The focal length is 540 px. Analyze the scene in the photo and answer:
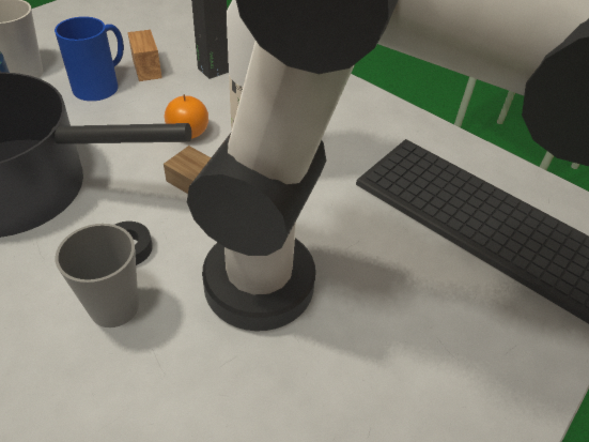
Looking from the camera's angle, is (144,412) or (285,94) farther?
(144,412)

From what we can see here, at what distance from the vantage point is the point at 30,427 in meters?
0.534

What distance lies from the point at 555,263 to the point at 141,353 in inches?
20.25

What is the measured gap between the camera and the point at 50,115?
2.527 feet

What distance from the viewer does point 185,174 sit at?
739 millimetres

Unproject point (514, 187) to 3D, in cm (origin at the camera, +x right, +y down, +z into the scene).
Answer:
(32.8, -4.9, 80.5)

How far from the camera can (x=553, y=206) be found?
0.783 metres

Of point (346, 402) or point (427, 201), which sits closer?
point (346, 402)

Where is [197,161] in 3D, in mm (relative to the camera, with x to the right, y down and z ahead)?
(-135, -84, 760)

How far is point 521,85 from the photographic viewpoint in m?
0.373

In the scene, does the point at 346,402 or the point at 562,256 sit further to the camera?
the point at 562,256

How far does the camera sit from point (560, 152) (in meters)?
0.389

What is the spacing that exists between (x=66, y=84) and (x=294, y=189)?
614 mm

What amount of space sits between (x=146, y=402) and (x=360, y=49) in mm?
411

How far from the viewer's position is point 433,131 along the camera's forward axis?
35.00 inches

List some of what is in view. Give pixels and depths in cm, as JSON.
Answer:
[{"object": "block", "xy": [144, 55], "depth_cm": 91.0}, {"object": "cup", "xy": [12, 33], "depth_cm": 84.9}, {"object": "mug", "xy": [89, 57], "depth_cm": 84.1}, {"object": "keyboard", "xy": [501, 230], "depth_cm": 72.1}]

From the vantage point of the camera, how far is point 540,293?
0.669 meters

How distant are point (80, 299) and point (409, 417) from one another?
361 millimetres
